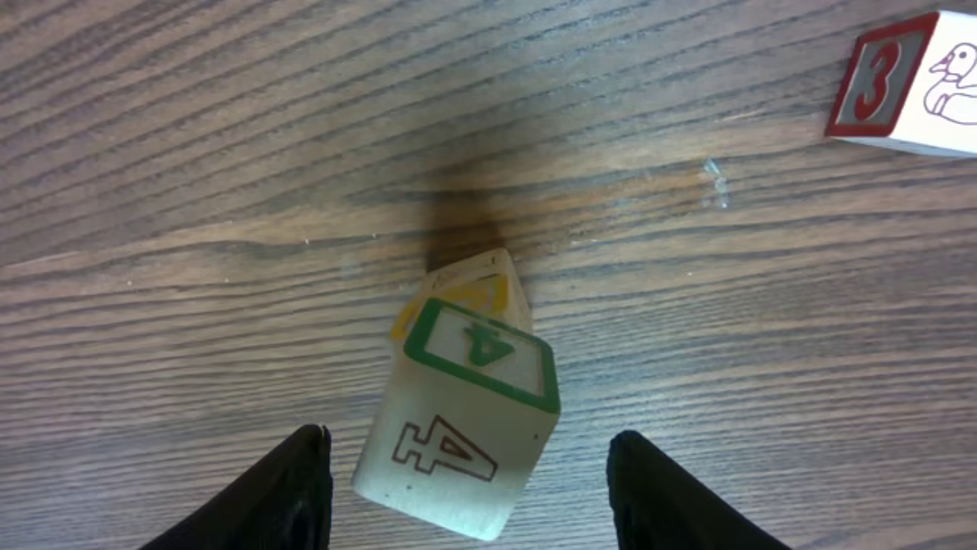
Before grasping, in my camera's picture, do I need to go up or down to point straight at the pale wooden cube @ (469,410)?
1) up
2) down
1

